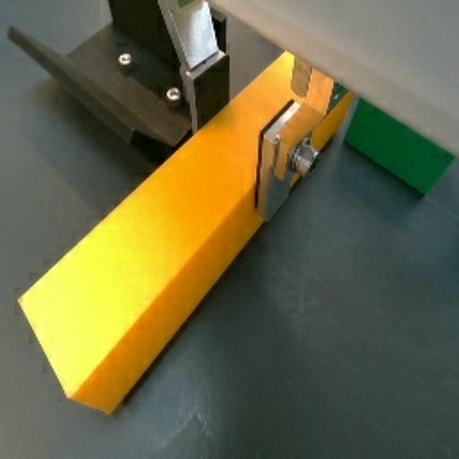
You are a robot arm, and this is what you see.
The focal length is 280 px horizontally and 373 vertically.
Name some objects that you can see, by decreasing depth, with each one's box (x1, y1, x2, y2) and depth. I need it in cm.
1. black metal bracket: [9, 0, 230, 152]; 21.5 cm
2. green block: [346, 100, 454, 194]; 18.5 cm

